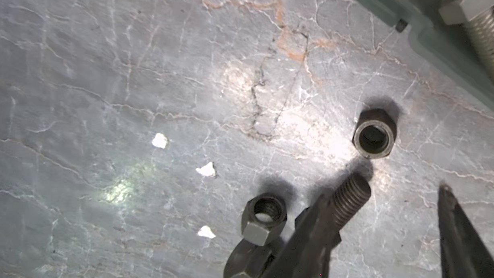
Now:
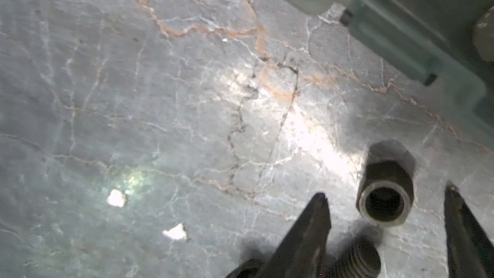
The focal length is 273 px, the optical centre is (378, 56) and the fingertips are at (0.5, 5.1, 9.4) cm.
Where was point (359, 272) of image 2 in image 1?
[354, 194]
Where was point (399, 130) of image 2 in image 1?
[386, 84]
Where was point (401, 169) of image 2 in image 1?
[387, 115]
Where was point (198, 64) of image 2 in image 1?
[230, 30]
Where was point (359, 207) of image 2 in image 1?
[354, 141]
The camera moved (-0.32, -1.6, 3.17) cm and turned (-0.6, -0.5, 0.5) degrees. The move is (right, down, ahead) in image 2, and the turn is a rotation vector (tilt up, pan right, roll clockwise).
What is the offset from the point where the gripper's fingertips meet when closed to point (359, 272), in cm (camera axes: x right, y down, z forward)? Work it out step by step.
In image 1: (354, 194)
Lens distortion: small
With the camera's turn undone = (354, 194) rotated by (0.6, 0.5, -0.5) degrees = (358, 191)
Parallax in y = 191 - 272 = -81 px
Pixels from centre = 191 - 56 = 135 px
Depth = (focal length * move down - pixels from centre * move ahead) / parallax = (273 * (-1.6) - 135 * 3.17) / (-81) = (-436.8 - 427.95) / (-81) = -864.75 / (-81) = 10.7 cm
Right of the camera ≈ -0.7 cm
Down from the camera ≈ 7.9 cm
From the fingertips = (right, down, depth) - fingertips = (-0.7, 7.9, 10.7) - (0.5, 5.1, 9.4) = (-1.2, 2.8, 1.3) cm
Between the fingers? no
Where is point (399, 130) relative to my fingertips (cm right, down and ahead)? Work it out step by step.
In image 1: (386, 84)
Lens distortion: small
With the camera's turn undone = (386, 84) rotated by (0.6, 0.5, -0.5) degrees = (389, 81)
Parallax in y = 81 - 130 = -49 px
Pixels from centre = 81 - 56 = 25 px
Depth = (focal length * move down - pixels from centre * move ahead) / parallax = (273 * (-1.6) - 25 * 3.17) / (-49) = (-436.8 - 79.25) / (-49) = -516.05 / (-49) = 10.5 cm
Right of the camera = (x - centre x) * depth / focal length = (399 - 378) * 10.5 / 273 = 0.8 cm
Down from the camera = (y - centre y) * depth / focal length = (130 - 56) * 10.5 / 273 = 2.8 cm
From the fingertips = (right, down, depth) - fingertips = (0.8, 2.8, 10.5) - (0.5, 5.1, 9.4) = (0.3, -2.3, 1.1) cm
Between the fingers? no
